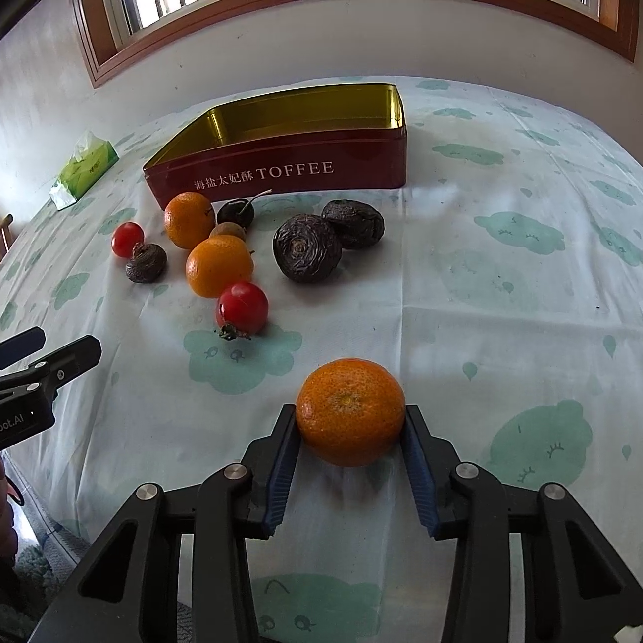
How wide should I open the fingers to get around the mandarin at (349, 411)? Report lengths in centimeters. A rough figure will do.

4 cm

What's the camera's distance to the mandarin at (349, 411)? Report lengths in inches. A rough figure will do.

4 in

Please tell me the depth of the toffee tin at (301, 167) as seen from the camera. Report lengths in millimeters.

200 mm

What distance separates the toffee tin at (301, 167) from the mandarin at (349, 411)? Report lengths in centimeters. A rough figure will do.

18 cm

